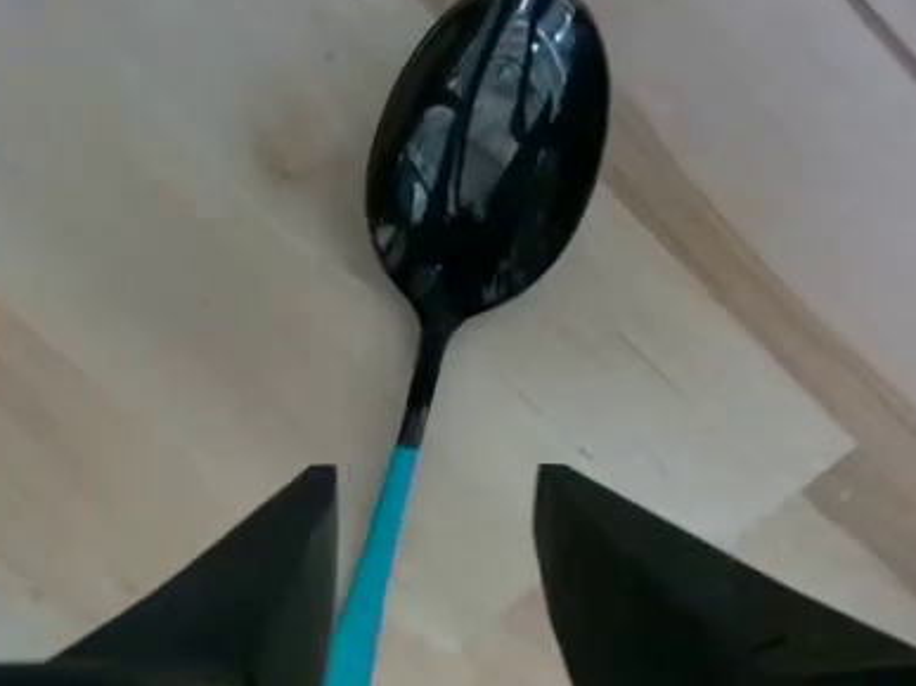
### State the distance between the gripper fingertips and the glossy black-bowled spoon. Use m.
Approximately 0.054 m.

### The gripper tips — how far from the teal handle, in m?
Approximately 0.063 m.

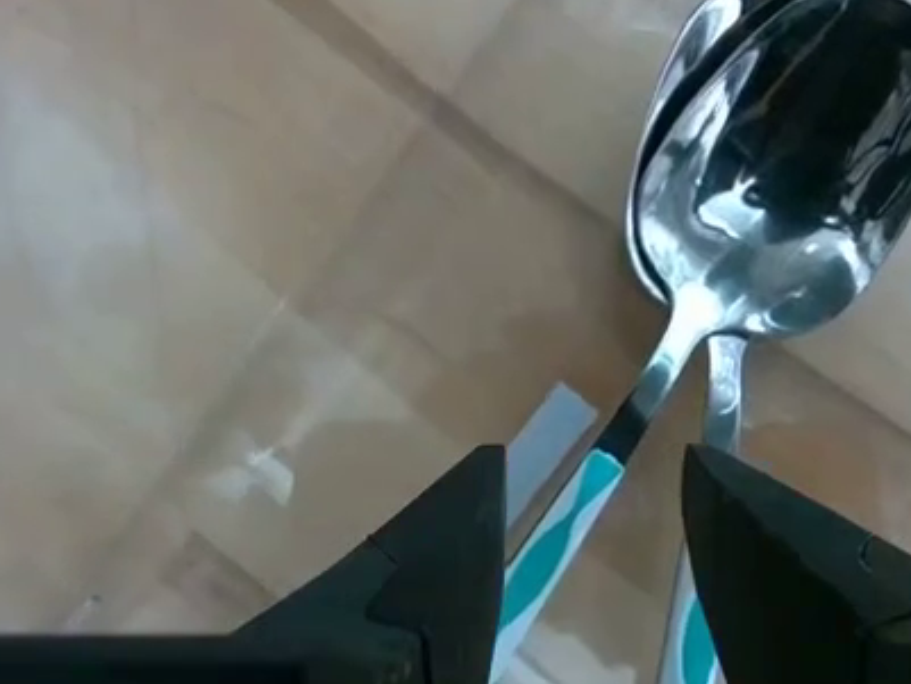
### State the distance between the gripper fingertips and the light blue handle at (553, 544). Use m.
Approximately 0.027 m.

